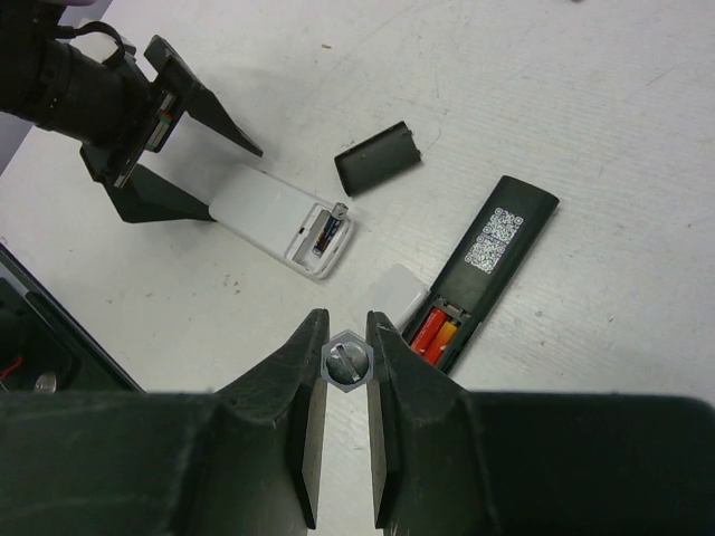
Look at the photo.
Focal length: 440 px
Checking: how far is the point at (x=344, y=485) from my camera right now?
28.1 cm

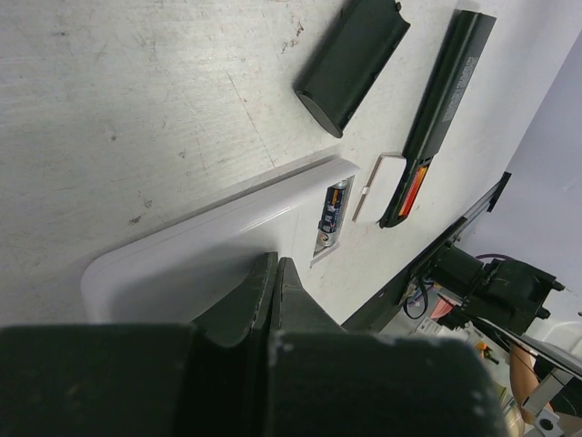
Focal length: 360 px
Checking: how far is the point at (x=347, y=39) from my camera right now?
13.8 cm

